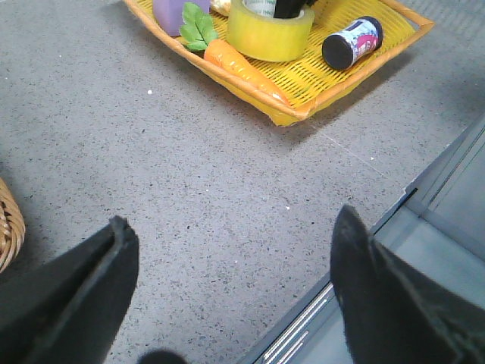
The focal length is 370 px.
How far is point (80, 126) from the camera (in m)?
0.416
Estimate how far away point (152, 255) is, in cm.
31.8
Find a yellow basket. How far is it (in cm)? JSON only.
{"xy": [311, 83], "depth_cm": 47.5}
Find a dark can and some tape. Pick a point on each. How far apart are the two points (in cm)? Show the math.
Dark can: pixel (344, 47), depth ≈ 46.5 cm
Tape: pixel (263, 38), depth ≈ 46.5 cm
Gap across the image ≈ 10.2 cm
Depth gap = 46.5 - 46.5 = 0.0 cm
Straight-line distance = sqrt(gap across the image^2 + depth gap^2) = sqrt(10.2^2 + 0.0^2) = 10.2 cm
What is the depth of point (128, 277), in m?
0.100
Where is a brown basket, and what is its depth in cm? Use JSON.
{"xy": [12, 227], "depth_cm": 25.6}
